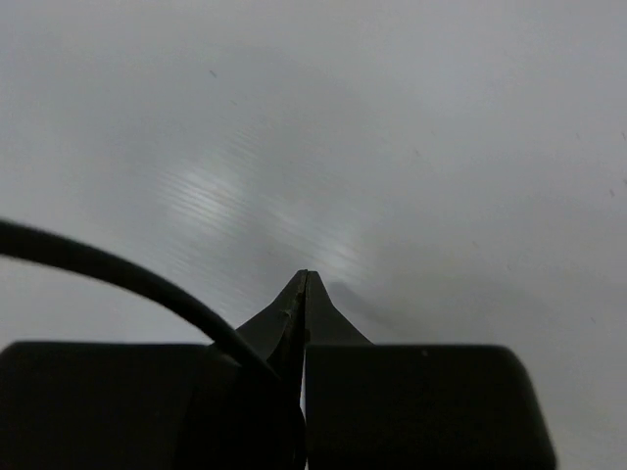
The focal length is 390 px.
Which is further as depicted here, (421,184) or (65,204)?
(65,204)

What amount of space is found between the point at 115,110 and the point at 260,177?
10.0 centimetres

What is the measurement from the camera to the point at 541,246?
0.596 ft

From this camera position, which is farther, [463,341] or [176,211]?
[176,211]

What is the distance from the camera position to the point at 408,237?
0.191 metres

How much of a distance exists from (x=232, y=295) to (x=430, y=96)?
0.146 metres

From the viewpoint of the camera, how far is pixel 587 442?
16.7cm

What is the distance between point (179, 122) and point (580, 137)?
0.210m

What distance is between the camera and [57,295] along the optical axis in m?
0.211

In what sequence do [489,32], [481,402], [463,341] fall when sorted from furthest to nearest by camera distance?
[489,32] > [463,341] > [481,402]

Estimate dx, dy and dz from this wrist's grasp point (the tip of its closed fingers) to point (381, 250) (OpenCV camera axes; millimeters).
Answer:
(35, -10, 42)

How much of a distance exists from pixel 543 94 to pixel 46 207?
0.912 ft

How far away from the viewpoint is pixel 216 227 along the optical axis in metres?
0.205

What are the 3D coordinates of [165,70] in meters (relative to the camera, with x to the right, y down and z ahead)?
(-0.092, -0.094, 0.223)

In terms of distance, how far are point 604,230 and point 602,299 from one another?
0.032 meters

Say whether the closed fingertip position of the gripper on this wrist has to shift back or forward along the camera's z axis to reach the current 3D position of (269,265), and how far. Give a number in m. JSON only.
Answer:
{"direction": "forward", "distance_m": 0.049}

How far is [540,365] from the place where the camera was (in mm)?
174

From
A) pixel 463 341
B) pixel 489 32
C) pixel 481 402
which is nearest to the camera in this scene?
pixel 481 402

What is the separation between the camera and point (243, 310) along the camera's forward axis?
0.196 metres

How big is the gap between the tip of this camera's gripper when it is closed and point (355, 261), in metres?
0.049

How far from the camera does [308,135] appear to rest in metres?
0.205

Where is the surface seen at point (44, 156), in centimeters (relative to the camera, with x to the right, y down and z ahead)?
(-16.5, -4.5, 22.5)

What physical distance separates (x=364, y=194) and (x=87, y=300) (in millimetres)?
161

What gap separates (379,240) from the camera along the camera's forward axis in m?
0.192

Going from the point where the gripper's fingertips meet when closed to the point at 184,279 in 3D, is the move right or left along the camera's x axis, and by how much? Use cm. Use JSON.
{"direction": "left", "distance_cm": 6.7}

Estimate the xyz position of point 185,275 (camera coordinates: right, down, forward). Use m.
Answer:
(-0.072, 0.023, 0.203)
